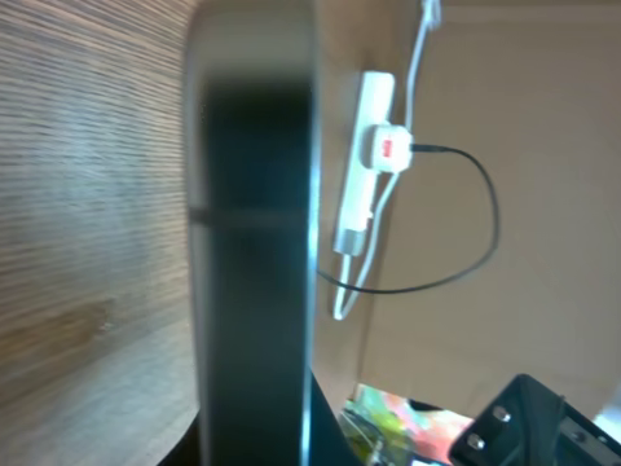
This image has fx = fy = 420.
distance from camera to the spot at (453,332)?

I'd say 886 millimetres.

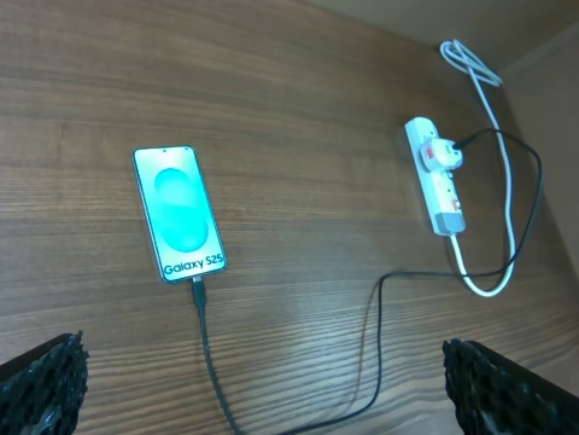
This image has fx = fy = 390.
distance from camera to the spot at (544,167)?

I'd say 888 millimetres.

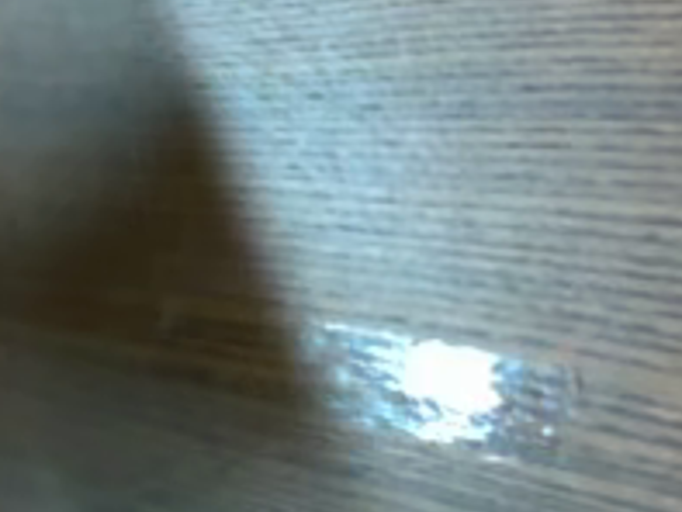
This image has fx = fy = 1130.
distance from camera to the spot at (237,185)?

I'd say 231 millimetres.

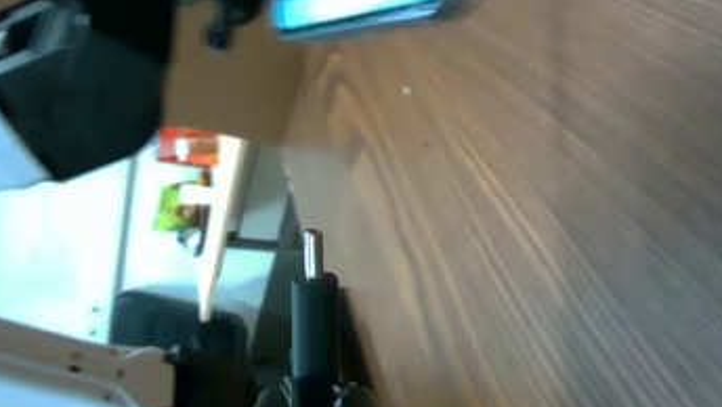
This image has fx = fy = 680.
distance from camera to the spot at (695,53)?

I'd say 259 millimetres.

